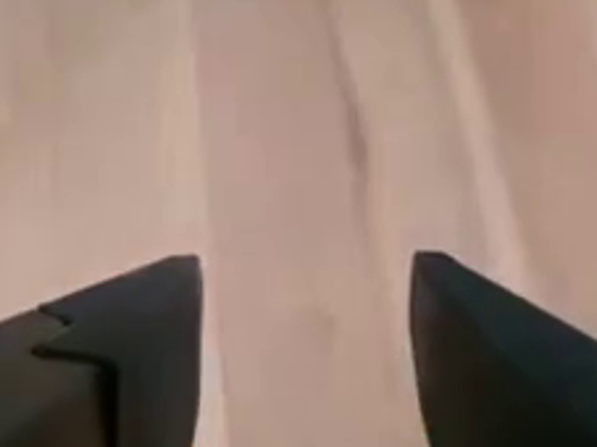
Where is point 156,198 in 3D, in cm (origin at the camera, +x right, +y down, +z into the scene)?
(-4.6, -0.8, 26.5)

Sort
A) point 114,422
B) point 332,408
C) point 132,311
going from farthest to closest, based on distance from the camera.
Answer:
point 332,408, point 132,311, point 114,422

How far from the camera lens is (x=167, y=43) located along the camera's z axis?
0.291m

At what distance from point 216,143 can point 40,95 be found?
6.3 cm

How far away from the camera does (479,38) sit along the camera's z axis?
0.998 feet

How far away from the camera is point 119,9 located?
0.296 meters

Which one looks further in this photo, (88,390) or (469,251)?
(469,251)

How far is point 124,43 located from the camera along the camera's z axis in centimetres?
29.0

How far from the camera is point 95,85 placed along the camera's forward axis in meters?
0.282

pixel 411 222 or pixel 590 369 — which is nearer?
pixel 590 369

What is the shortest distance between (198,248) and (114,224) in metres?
0.028

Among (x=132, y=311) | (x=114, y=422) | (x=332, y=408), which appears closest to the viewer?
(x=114, y=422)

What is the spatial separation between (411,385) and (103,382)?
185mm

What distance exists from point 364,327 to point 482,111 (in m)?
0.089

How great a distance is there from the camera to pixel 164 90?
0.927ft

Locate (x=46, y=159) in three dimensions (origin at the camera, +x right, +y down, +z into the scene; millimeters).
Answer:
(-83, -21, 268)

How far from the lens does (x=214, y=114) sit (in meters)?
0.280

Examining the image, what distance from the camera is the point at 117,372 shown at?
0.074 metres

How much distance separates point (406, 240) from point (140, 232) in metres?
0.083

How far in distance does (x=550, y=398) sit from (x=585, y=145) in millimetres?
232

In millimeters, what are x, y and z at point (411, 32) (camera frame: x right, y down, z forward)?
(40, -69, 303)

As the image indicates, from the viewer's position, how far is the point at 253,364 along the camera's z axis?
24.6 cm

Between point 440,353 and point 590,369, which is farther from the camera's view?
point 440,353
